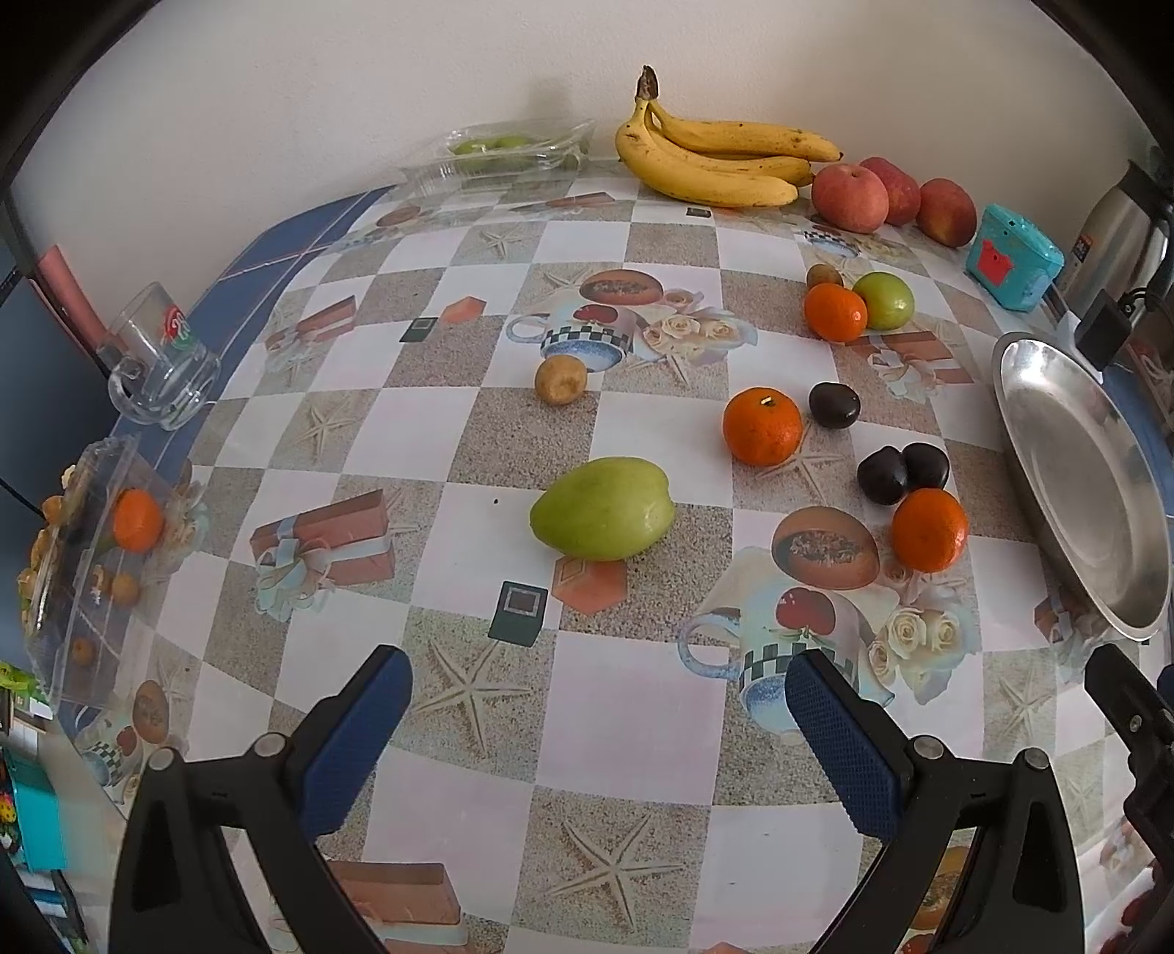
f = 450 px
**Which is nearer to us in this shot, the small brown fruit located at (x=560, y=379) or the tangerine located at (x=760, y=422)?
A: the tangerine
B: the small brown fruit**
A

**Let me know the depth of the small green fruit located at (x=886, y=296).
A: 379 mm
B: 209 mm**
B

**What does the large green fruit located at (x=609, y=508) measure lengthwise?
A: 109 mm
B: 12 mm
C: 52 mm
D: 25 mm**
C

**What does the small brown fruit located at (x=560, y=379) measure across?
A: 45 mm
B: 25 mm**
B

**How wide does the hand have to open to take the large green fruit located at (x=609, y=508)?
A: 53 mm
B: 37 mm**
B

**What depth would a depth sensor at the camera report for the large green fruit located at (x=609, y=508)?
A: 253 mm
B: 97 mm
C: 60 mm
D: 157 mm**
D

